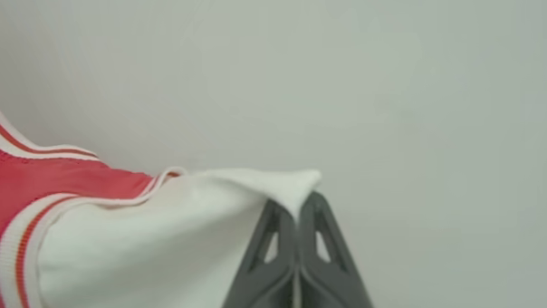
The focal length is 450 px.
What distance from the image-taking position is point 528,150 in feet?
0.880

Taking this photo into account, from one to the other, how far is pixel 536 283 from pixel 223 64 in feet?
0.850

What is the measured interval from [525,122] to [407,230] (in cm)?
10.0

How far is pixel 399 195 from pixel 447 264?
6.4 centimetres

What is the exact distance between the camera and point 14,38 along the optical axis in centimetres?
28.5

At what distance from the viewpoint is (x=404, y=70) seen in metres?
0.268

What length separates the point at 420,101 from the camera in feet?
0.889

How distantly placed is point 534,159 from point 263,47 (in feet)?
0.602

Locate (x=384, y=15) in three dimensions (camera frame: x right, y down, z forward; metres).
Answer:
(0.066, -0.082, 0.263)

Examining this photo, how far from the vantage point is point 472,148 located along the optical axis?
274 millimetres

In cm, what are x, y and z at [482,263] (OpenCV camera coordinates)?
(14.4, 7.5, 29.4)

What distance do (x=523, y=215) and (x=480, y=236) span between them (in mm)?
30

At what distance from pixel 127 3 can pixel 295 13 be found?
0.102 meters

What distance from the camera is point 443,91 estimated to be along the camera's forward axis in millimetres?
268

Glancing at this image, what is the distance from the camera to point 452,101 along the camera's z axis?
0.881 feet

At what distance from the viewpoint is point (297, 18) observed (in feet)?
0.885

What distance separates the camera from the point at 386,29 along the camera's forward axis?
265mm

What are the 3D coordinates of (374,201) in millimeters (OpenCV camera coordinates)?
(67, 32, 290)
